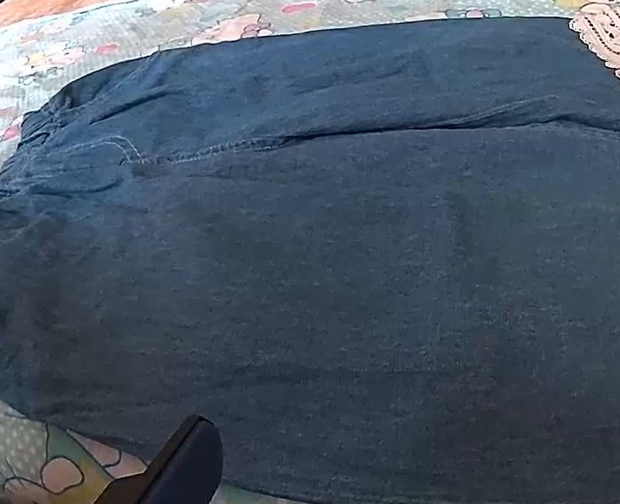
The spot at pixel (162, 37) lies at roughly 519 millimetres from the camera.
From the viewpoint of this photo, the spot at pixel (504, 382) is 174 millimetres away.
Depth comparison of the spot at pixel (487, 34) and the spot at pixel (316, 187): the farther is the spot at pixel (487, 34).
